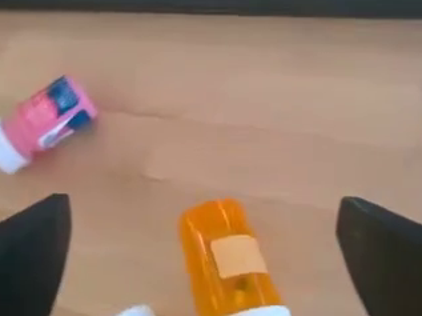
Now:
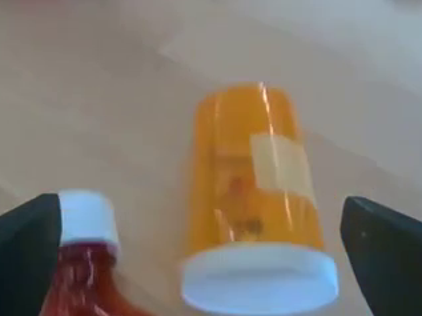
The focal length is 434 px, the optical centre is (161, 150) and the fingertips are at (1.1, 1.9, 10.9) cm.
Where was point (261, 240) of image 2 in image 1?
[242, 309]
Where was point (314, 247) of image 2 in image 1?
[273, 303]
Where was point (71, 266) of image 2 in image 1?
out of view
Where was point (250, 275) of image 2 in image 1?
out of view
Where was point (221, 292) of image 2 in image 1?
out of view
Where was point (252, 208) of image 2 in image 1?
[231, 290]
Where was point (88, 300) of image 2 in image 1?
out of view
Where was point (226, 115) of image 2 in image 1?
[199, 227]
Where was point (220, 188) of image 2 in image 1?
[209, 281]
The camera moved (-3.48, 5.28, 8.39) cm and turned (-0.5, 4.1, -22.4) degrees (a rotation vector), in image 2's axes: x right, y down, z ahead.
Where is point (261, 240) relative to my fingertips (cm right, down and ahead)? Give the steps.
Match in image 1: (242, 309)
Lens distortion: small
With the camera's turn undone = (242, 309) rotated by (0.5, -4.1, 22.4) degrees = (146, 317)
Parallax in x = 146 - 261 = -115 px
Pixels from centre = 146 - 161 = -15 px
Depth = (focal length × move right - pixels from centre × move ahead) / parallax = (434 × (-3.48) - (-15) × 8.39) / (-115) = (-1510.32 - (-125.85)) / (-115) = -1384.47 / (-115) = 12.0 cm
Right of the camera = (x - centre x) × depth / focal length = (261 - 161) × 12.0 / 434 = 2.8 cm
Down from the camera = (y - centre y) × depth / focal length = (240 - 150) × 12.0 / 434 = 2.5 cm
Offset = (right, down, depth) - fingertips = (2.8, 2.5, 12.0) - (1.1, 1.9, 10.9) = (1.7, 0.6, 1.1) cm
Would the fingertips close on that exact spot? maybe
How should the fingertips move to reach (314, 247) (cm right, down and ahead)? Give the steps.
Match in image 1: (273, 303)
Lens distortion: small
With the camera's turn undone = (273, 303) rotated by (0.5, -4.1, 22.4) degrees = (176, 322)
Parallax in x = 176 - 314 = -138 px
Pixels from centre = 176 - 161 = 15 px
Depth = (focal length × move right - pixels from centre × move ahead) / parallax = (434 × (-3.48) - 15 × 8.39) / (-138) = (-1510.32 - 125.85) / (-138) = -1636.17 / (-138) = 11.9 cm
Right of the camera = (x - centre x) × depth / focal length = (314 - 161) × 11.9 / 434 = 4.2 cm
Down from the camera = (y - centre y) × depth / focal length = (247 - 150) × 11.9 / 434 = 2.7 cm
Offset = (right, down, depth) - fingertips = (4.2, 2.7, 11.9) - (1.1, 1.9, 10.9) = (3.1, 0.8, 1.0) cm
Would the fingertips close on that exact spot? maybe
